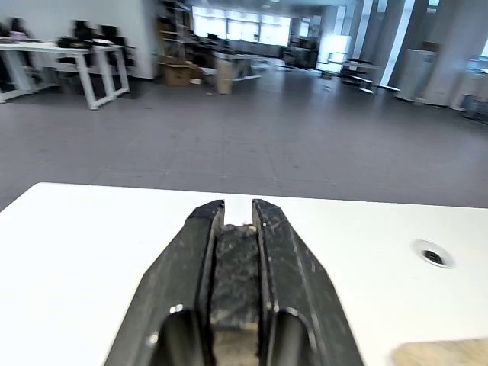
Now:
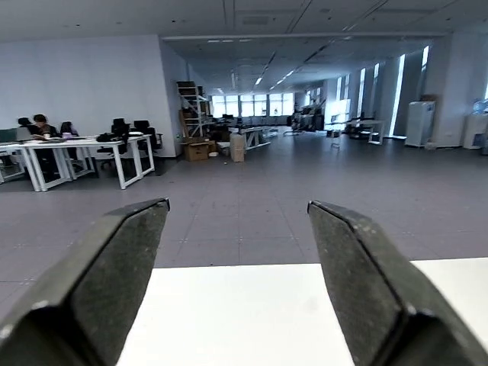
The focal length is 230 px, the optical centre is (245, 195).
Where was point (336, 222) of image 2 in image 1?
on the gripper
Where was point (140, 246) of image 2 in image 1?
on the gripper
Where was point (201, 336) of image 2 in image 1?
hidden
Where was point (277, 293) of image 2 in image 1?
hidden
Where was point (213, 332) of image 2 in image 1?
hidden
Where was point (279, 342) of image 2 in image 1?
hidden
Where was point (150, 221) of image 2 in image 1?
on the gripper
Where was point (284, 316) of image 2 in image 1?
hidden
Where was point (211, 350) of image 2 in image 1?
hidden
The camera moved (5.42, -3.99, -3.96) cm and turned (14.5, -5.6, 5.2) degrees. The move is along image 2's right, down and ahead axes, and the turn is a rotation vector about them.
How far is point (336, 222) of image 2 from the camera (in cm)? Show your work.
Same point in image 1: it moves with the camera, so can't triangulate
Depth ≈ 7.4 cm
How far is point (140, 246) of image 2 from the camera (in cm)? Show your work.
Same point in image 1: it moves with the camera, so can't triangulate
Depth ≈ 7.8 cm
